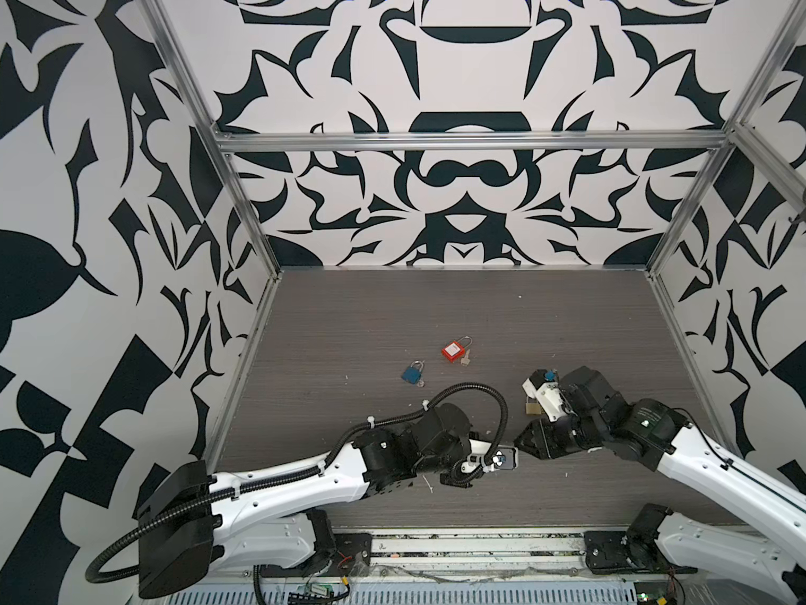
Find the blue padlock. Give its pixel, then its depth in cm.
(412, 374), 99.8 cm
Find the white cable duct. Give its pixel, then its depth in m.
(614, 595), 0.721 m
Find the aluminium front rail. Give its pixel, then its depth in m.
(395, 553), 0.763 m
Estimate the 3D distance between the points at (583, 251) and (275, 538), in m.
1.090
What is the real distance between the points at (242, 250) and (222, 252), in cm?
10.8
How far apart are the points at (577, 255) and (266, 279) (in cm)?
98.5
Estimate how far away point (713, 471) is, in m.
0.480
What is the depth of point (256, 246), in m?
1.179
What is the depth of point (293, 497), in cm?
47.2
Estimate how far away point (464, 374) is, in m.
1.025
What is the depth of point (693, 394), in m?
0.983
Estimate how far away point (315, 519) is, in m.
0.662
